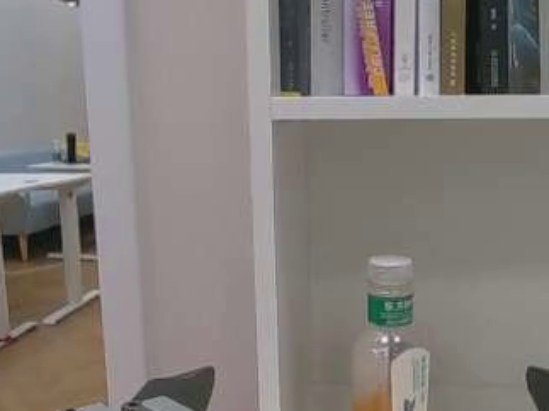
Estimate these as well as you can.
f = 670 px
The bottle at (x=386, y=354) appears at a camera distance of 571 millimetres.
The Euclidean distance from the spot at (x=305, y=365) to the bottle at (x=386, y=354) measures 204 millimetres.
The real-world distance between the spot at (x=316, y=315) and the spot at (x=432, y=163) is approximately 229 millimetres.
